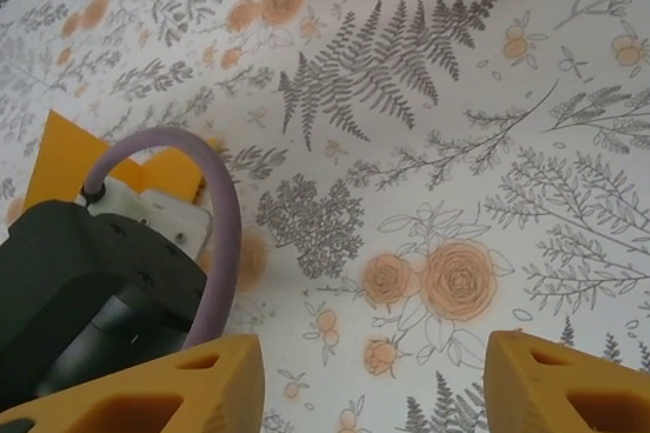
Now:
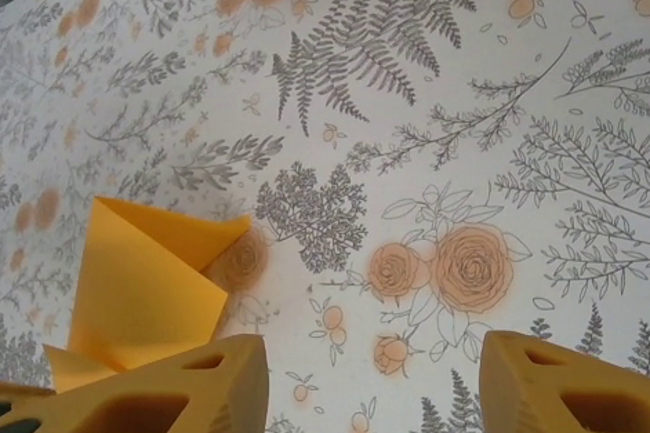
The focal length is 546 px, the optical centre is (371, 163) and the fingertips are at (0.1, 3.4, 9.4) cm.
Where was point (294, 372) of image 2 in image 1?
[286, 370]
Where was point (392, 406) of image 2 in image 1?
[379, 404]
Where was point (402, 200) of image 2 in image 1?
[397, 215]
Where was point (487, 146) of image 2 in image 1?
[479, 171]
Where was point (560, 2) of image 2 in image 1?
[550, 46]
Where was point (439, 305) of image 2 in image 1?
[427, 313]
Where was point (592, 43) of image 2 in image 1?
[577, 85]
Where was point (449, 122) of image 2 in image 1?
[444, 146]
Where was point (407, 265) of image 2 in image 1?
[400, 275]
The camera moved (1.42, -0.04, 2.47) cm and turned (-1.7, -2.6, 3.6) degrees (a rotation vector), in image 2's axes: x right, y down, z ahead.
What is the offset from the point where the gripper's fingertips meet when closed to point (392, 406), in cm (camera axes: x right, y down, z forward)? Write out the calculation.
Same point in image 1: (379, 404)
Lens distortion: small
Corrected for the turn = (379, 404) rotated by (1.7, 2.6, -3.6) degrees = (418, 384)
Shift in x = 418 - 392 = 26 px
Pixels from centre = 418 - 371 = 47 px
Depth = (focal length * move right - pixels from centre * move ahead) / shift = (546 * 1.42 - 47 * 2.47) / 26 = (775.32 - 116.09) / 26 = 659.23 / 26 = 25.4 cm
Right of the camera = (x - centre x) * depth / focal length = (392 - 371) * 25.4 / 546 = 1.0 cm
Down from the camera = (y - centre y) * depth / focal length = (406 - 163) * 25.4 / 546 = 11.3 cm
Offset = (right, down, depth) - fingertips = (1.0, 11.3, 25.4) - (0.1, 3.4, 9.4) = (0.9, 7.9, 16.0) cm
Is that point where the fingertips would close? no
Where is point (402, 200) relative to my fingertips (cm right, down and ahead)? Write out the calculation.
Same point in image 1: (397, 215)
Lens distortion: small
Corrected for the turn = (397, 215) rotated by (1.7, 2.6, -3.6) degrees = (425, 196)
Shift in x = 425 - 402 = 23 px
Pixels from centre = 425 - 371 = 54 px
Depth = (focal length * move right - pixels from centre * move ahead) / shift = (546 * 1.42 - 54 * 2.47) / 23 = (775.32 - 133.38) / 23 = 641.94 / 23 = 27.9 cm
Right of the camera = (x - centre x) * depth / focal length = (402 - 371) * 27.9 / 546 = 1.6 cm
Down from the camera = (y - centre y) * depth / focal length = (200 - 163) * 27.9 / 546 = 1.9 cm
Offset = (right, down, depth) - fingertips = (1.6, 1.9, 27.9) - (0.1, 3.4, 9.4) = (1.5, -1.5, 18.5) cm
Is that point where the fingertips would close? no
